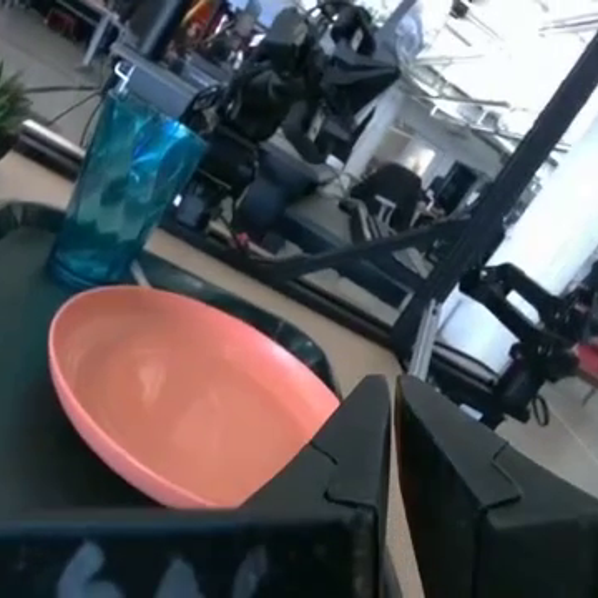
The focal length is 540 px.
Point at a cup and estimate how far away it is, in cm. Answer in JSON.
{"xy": [145, 150], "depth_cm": 47.0}
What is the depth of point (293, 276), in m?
0.868
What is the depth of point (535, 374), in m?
0.996
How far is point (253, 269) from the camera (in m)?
0.843
